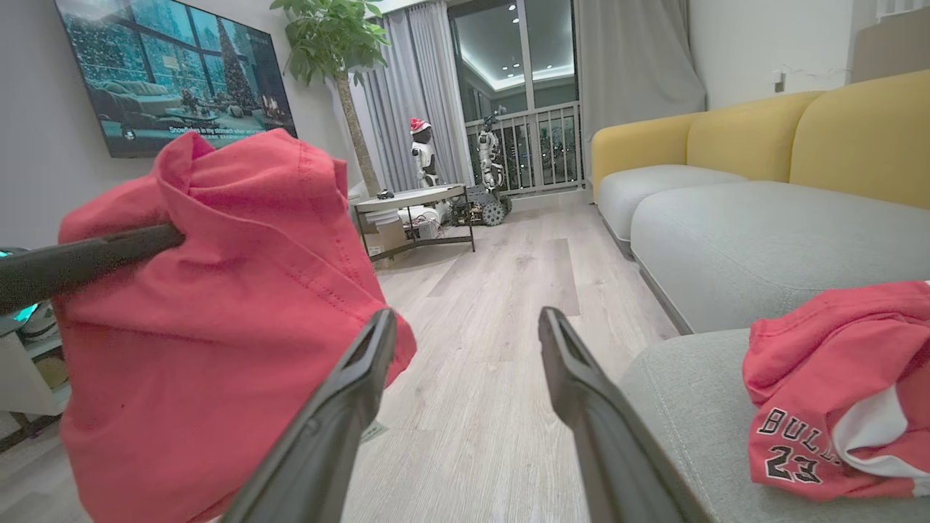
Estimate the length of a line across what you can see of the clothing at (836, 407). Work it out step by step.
Physical span ≈ 14.6 cm
Endpoints: (836, 290), (836, 497)
Span in the image = 497 - 290 = 207 px
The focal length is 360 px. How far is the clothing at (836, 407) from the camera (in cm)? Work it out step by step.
Depth = focal length × physical span / span in the image = 360 × 14.6 / 207 = 25.4 cm
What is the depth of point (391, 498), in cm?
74.4
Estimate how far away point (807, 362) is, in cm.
26.9
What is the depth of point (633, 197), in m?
1.73
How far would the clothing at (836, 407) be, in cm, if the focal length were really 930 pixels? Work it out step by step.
Depth = focal length × physical span / span in the image = 930 × 14.6 / 207 = 65.6 cm
